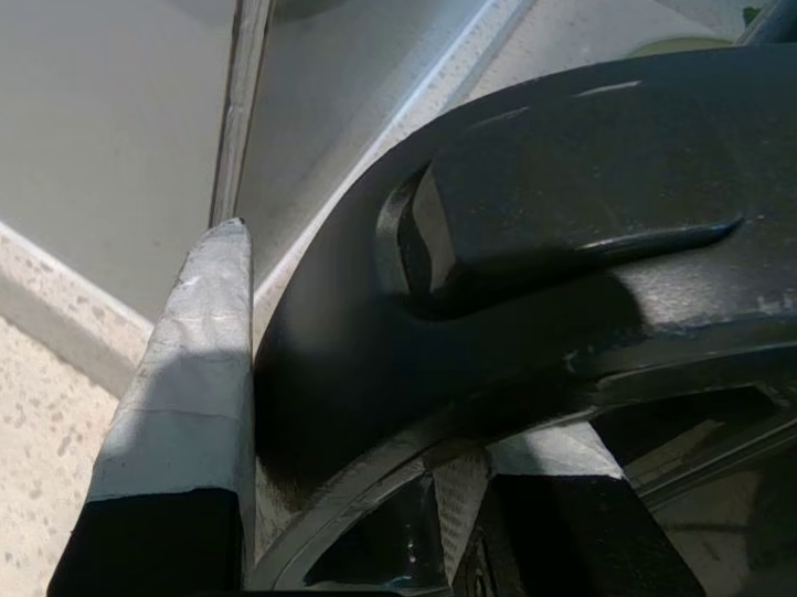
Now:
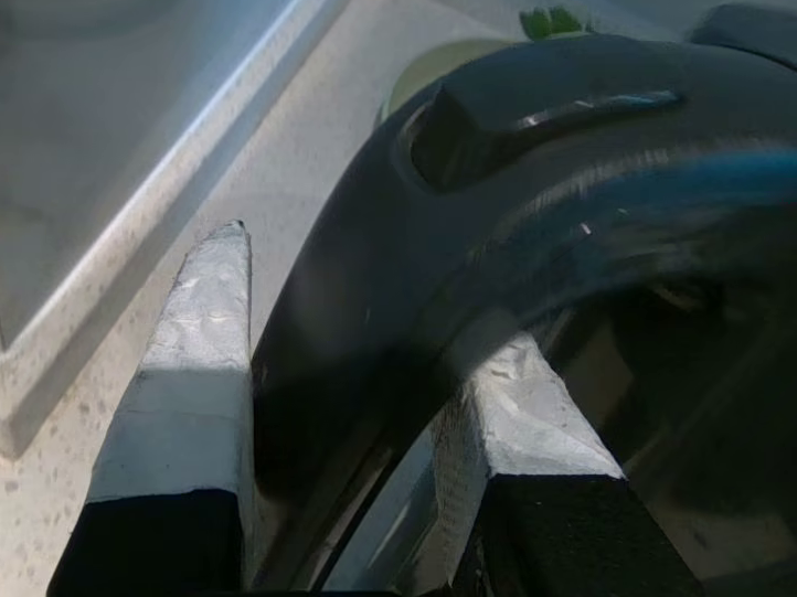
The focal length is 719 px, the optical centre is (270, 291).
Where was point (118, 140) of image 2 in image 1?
[344, 131]
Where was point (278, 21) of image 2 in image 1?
[482, 9]
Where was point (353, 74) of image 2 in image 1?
[549, 69]
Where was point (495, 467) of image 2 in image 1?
on the gripper
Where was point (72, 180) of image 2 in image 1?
[303, 171]
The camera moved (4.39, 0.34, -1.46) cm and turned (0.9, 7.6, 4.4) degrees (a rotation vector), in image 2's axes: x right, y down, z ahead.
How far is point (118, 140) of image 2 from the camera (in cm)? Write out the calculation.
Same point in image 1: (344, 131)
Lens distortion: small
Corrected for the turn = (344, 131) rotated by (-0.9, -7.6, -4.4) degrees = (236, 142)
Parallax in x = 236 - 118 = 118 px
Pixels from centre = 236 - 270 = -34 px
Depth = (focal length * move right - pixels from centre * move ahead) / parallax = (719 * 4.39 - (-34) * (-1.46)) / 118 = (3156.41 - 49.64) / 118 = 3106.77 / 118 = 26.3 cm
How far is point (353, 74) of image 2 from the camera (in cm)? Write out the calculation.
Same point in image 1: (549, 69)
Lens distortion: small
Corrected for the turn = (549, 69) rotated by (-0.9, -7.6, -4.4) degrees = (427, 74)
Parallax in x = 427 - 353 = 74 px
Pixels from centre = 427 - 270 = 157 px
Depth = (focal length * move right - pixels from centre * move ahead) / parallax = (719 * 4.39 - 157 * (-1.46)) / 74 = (3156.41 - (-229.22)) / 74 = 3385.63 / 74 = 45.8 cm
